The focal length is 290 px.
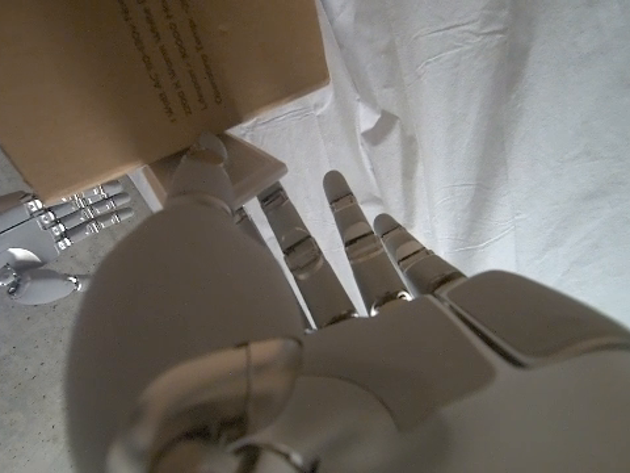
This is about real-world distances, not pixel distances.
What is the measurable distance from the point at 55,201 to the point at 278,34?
0.403 feet

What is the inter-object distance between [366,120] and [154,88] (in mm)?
552

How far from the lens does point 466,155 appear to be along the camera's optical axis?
615 millimetres

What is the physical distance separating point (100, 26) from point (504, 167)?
65.4 centimetres

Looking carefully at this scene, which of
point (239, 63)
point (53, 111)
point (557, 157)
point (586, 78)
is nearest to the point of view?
point (53, 111)

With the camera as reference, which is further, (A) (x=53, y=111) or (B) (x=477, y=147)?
(B) (x=477, y=147)

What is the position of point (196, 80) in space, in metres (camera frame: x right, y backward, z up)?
(-0.054, -0.129, 0.064)

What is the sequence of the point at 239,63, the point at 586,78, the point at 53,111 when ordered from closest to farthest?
1. the point at 53,111
2. the point at 239,63
3. the point at 586,78

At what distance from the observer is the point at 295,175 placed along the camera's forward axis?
0.749m

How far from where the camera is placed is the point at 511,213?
0.630 metres

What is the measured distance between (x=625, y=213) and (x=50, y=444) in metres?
1.332

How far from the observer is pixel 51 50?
0.103 metres

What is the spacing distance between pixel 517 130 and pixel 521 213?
15.8 cm

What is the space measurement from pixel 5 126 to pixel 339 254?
776 millimetres

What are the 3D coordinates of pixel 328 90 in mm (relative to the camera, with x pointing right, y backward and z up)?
(25, -619, 278)

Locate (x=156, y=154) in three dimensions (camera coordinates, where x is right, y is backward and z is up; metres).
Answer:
(-0.073, -0.129, 0.035)

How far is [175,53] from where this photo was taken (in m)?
0.122

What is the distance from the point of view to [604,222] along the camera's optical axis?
0.598 metres

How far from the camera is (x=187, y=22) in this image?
12.1 cm

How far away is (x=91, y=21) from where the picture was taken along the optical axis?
10.6 cm

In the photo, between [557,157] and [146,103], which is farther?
[557,157]

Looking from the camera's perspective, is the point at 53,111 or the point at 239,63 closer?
the point at 53,111

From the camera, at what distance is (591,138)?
535 millimetres
